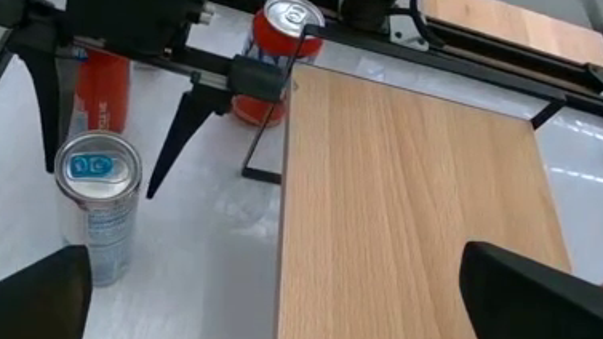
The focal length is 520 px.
> What is the depth value of the surface at (519, 277)?
9.6 centimeters.
> What distance is the surface at (565, 195) from the camera at?
62.8 centimeters.
> How far is the surface at (491, 280) from me, looking through this camera?
10.2 centimeters.
> Say the depth of the surface at (530, 271).
9.9 centimeters.
